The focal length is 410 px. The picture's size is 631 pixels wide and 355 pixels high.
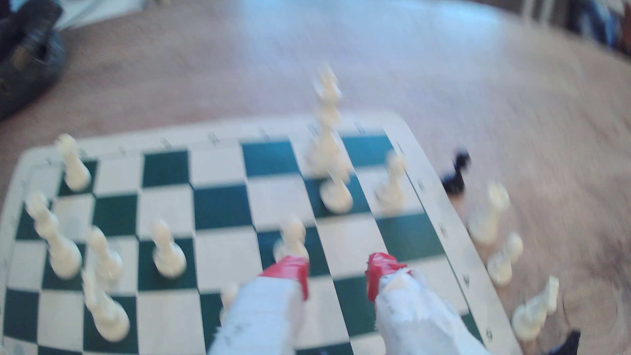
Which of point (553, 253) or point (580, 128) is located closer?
point (553, 253)

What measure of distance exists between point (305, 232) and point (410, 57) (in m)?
0.222

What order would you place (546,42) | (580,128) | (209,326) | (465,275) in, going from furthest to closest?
(546,42) → (580,128) → (465,275) → (209,326)

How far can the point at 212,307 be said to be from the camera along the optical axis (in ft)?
0.583

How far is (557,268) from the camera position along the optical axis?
0.213m

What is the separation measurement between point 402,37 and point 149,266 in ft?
1.058

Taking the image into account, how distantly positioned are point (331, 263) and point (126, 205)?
122 millimetres

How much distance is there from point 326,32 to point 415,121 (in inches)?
5.72

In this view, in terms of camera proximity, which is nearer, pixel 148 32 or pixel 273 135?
pixel 273 135

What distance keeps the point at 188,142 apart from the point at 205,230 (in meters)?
0.071

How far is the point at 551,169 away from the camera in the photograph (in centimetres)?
27.4

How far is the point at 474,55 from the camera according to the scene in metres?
0.385

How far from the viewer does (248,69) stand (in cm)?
31.0

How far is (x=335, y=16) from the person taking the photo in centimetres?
39.7

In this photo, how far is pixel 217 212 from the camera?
21.5 cm

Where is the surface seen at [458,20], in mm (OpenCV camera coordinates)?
(160, -209, 449)

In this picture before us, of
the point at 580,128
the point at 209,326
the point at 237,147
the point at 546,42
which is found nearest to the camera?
the point at 209,326

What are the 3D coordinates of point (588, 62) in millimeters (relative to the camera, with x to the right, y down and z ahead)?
(396, -190, 470)

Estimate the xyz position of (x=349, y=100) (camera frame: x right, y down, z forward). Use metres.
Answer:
(0.013, -0.064, 0.297)

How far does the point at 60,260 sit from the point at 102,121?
12.4 centimetres

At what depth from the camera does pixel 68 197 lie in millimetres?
205

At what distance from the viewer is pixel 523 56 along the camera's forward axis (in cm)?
41.2
